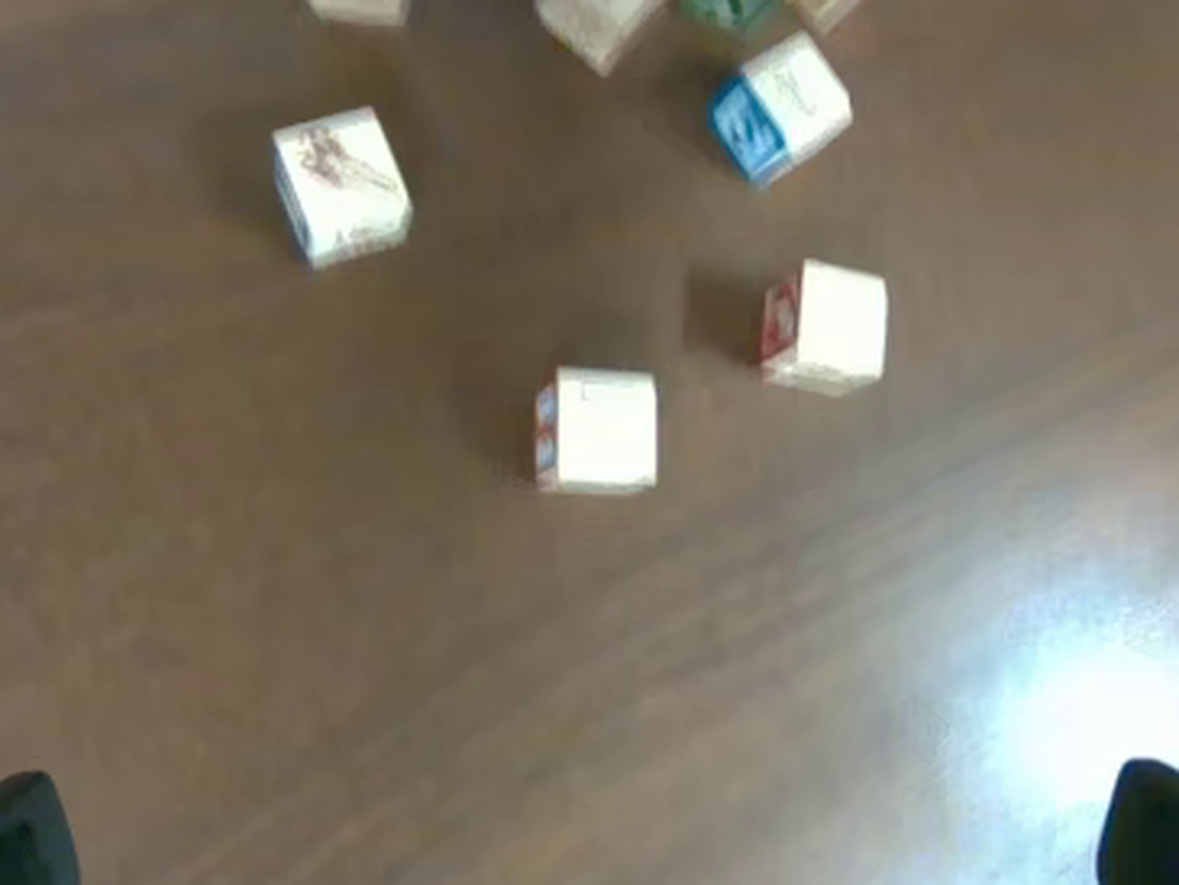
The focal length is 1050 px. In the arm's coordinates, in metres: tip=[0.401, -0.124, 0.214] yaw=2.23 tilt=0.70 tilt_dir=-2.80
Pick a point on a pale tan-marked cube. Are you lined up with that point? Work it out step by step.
Pale tan-marked cube: at (595, 405)
Going straight down, the gripper lands at: (388, 717)
Error right in the picture ≈ 0.053 m
Error up in the picture ≈ 0.092 m
Picture right, in the arm's axes = (cos(yaw), sin(yaw)) = (cos(2.23), sin(2.23)) = (-0.612, 0.790)
Picture up, in the arm's axes = (-sin(yaw), cos(yaw)) = (-0.790, -0.612)
Move = error right × picture right + error up × picture up = 0.053 × (-0.612, 0.790) + 0.092 × (-0.790, -0.612) = (-0.105, -0.014) m
New position = tip + move = (0.401, -0.124) + (-0.105, -0.014) = (0.296, -0.138) m
Length of the move = √((-0.105)² + (-0.014)²) = 0.106 m
Lined up (within 0.02 m)? 0.106 ≥ 0.02, so no
